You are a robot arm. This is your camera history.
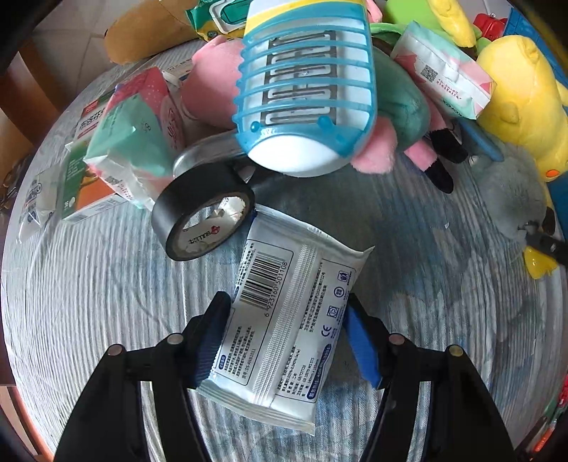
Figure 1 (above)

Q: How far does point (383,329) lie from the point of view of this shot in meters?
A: 0.080
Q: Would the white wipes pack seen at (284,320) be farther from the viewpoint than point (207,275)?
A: No.
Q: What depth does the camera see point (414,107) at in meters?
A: 0.078
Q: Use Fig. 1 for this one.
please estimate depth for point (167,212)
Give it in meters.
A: 0.083
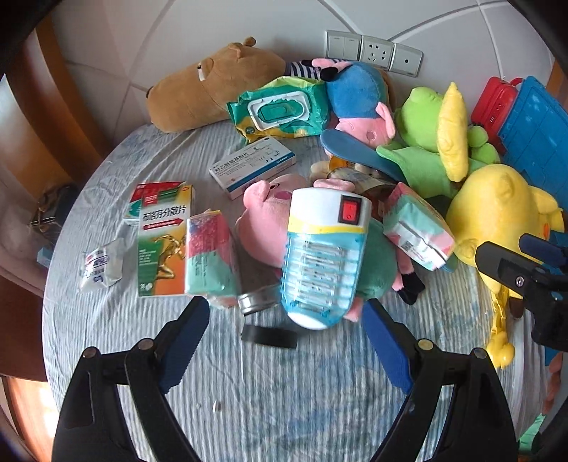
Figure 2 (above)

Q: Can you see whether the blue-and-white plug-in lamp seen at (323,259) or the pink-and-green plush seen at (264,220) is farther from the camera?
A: pink-and-green plush
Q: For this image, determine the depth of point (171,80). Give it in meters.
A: 0.288
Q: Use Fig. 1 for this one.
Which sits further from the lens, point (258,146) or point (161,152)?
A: point (161,152)
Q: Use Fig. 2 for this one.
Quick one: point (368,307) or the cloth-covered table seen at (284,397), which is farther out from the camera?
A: cloth-covered table seen at (284,397)
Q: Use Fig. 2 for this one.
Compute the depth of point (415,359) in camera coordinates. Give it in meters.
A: 0.064
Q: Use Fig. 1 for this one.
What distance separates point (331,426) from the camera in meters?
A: 0.098
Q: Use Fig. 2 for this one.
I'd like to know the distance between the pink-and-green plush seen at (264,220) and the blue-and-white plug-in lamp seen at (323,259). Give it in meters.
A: 0.074
